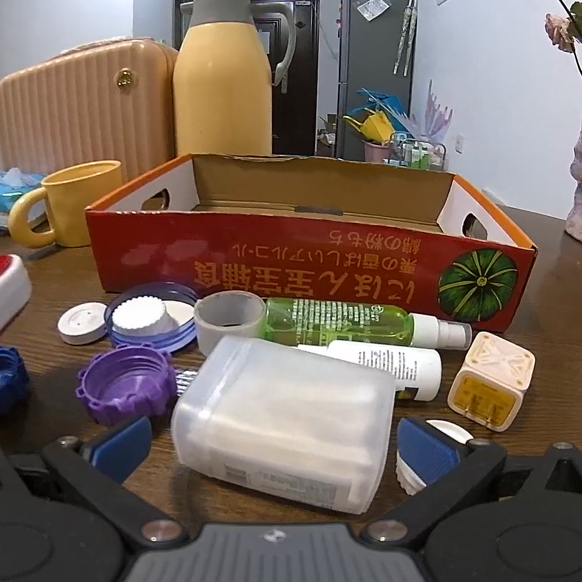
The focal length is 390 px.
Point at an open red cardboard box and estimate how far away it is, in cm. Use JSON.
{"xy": [311, 265], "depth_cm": 24.8}
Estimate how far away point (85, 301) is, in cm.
28.5
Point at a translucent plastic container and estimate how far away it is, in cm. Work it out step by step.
Position in the image: (286, 418)
Opposite edges: (180, 395), (387, 447)
Span in the image = √((387 − 180)² + (447 − 395)²) = 213 px
Actual span ≈ 8.2 cm
Depth = focal length × actual span ÷ span in the image = 390 × 8.2 ÷ 213 = 15.0 cm
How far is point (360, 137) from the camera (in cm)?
261.3
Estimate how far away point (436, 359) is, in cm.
19.0
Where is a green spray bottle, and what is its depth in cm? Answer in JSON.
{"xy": [341, 324], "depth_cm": 21.4}
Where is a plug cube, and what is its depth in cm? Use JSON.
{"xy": [490, 388], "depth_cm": 17.3}
